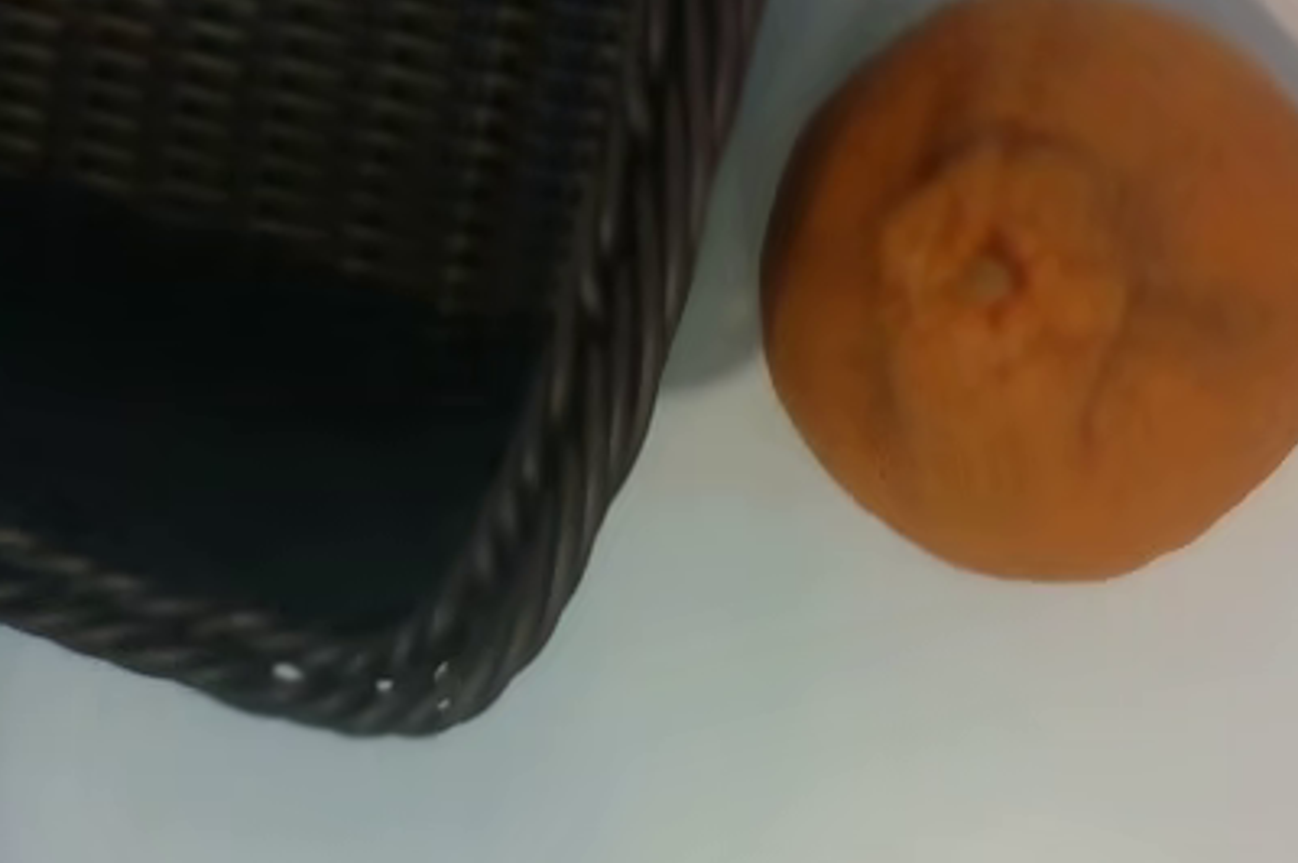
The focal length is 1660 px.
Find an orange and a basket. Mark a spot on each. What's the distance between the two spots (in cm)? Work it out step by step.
Orange: at (1062, 257), depth ≈ 24.8 cm
Basket: at (118, 202), depth ≈ 37.8 cm
Gap across the image ≈ 16.9 cm
Depth gap = 37.8 - 24.8 = 13.0 cm
Straight-line distance = √(gap across the image² + depth gap²) = √(16.9² + 13.0²) = 21.3 cm
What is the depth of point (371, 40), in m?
0.353
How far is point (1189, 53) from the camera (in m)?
0.272
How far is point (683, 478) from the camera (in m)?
0.341
